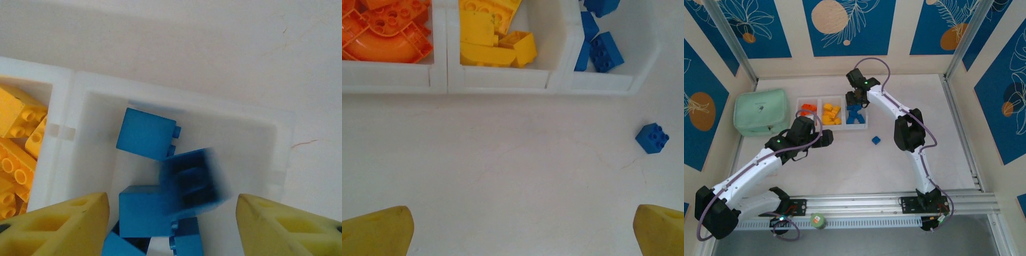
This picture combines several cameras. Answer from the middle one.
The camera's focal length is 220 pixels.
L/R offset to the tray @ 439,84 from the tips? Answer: left: 7.8cm
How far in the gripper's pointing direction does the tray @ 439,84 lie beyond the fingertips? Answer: 13.9cm
